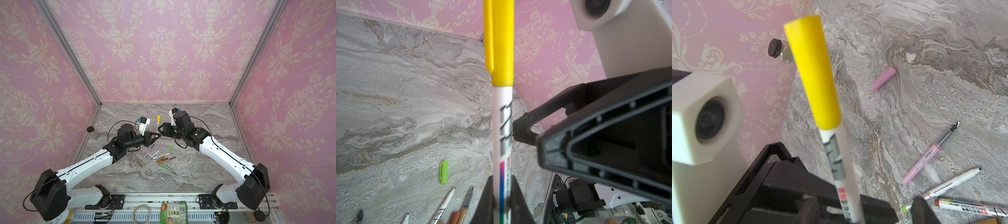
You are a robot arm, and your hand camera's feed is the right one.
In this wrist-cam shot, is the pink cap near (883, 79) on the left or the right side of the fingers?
Right.

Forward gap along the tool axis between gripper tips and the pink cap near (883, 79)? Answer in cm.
~31.6 cm.

